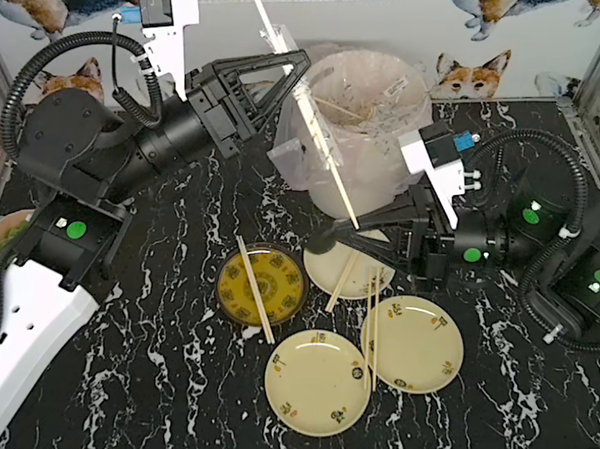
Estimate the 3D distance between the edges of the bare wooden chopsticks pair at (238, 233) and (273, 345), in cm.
19.6
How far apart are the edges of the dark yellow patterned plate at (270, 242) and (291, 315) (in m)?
0.127
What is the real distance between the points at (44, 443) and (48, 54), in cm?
64.6
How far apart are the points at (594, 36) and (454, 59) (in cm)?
26.5
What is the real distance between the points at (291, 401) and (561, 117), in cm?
80.4
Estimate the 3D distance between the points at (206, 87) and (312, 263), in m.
0.588
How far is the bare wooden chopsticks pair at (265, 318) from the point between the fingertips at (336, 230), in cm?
38.8
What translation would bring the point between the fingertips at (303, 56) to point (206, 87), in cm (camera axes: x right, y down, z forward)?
-7.7, 3.2, -4.9
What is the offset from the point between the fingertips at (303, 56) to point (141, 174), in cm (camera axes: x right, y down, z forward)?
-13.4, 10.0, -1.4
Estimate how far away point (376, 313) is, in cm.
92.9
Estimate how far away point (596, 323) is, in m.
0.504
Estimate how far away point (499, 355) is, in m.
0.905
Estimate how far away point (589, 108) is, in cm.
126.8
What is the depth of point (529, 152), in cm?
117.2
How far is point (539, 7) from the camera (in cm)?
112.2
